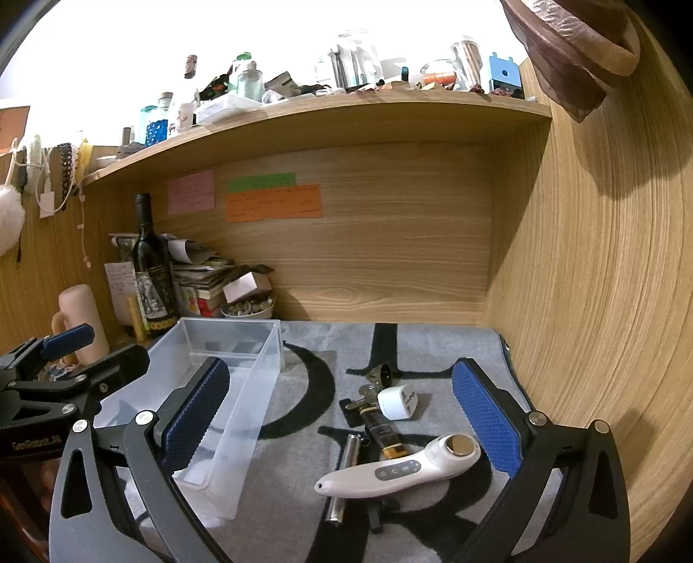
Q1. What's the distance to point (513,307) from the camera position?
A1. approximately 0.323 m

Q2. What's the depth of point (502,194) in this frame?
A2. approximately 0.341 m

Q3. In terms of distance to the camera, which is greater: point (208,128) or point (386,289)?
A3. point (386,289)

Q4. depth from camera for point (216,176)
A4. approximately 0.464 m

